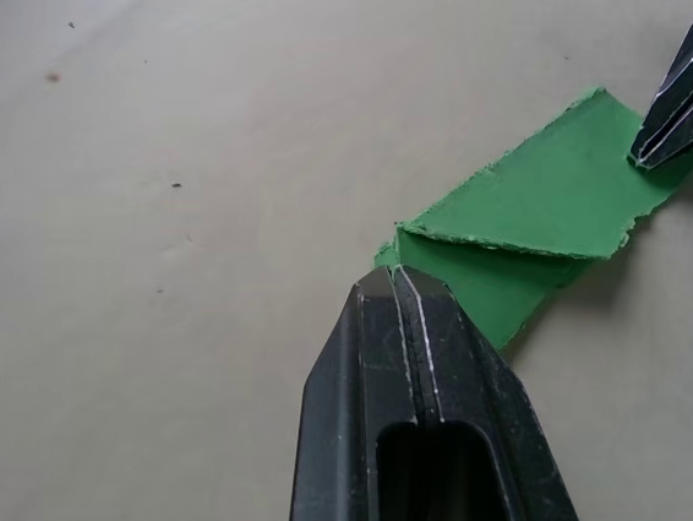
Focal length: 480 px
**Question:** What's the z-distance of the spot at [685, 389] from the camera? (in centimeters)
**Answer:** 10.9 centimeters, roughly.

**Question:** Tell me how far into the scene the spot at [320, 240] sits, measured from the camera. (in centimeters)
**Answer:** Depth: 12.2 centimeters.

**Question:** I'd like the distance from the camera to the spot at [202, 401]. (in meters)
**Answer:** Roughly 0.101 meters.

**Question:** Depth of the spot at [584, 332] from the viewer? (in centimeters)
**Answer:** Somewhere near 11.4 centimeters.

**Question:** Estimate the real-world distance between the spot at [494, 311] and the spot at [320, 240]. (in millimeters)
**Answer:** It's about 45 millimeters.

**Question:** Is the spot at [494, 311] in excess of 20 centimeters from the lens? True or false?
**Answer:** False.

